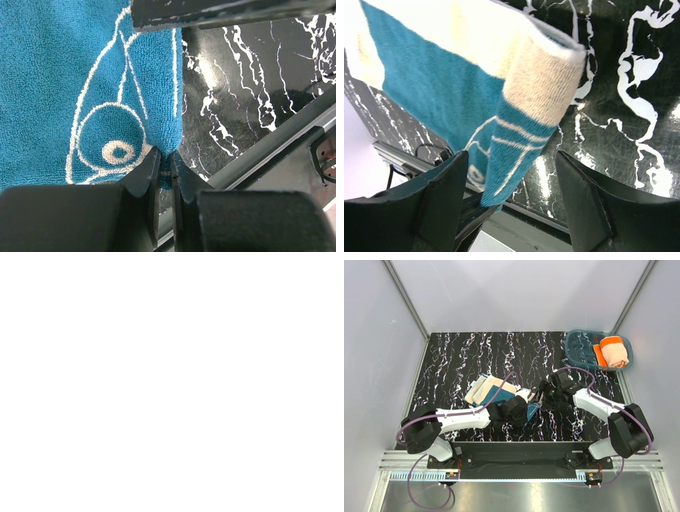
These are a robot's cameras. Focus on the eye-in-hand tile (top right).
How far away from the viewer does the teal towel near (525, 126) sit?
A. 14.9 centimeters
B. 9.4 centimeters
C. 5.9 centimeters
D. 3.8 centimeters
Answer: A.
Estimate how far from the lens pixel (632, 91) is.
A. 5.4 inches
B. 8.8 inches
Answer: A.
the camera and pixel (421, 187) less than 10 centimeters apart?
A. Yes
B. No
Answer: A.
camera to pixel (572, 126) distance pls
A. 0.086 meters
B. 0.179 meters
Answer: B.
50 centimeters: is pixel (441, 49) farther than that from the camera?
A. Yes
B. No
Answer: B.
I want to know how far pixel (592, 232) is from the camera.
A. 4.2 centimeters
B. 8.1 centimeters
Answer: B.
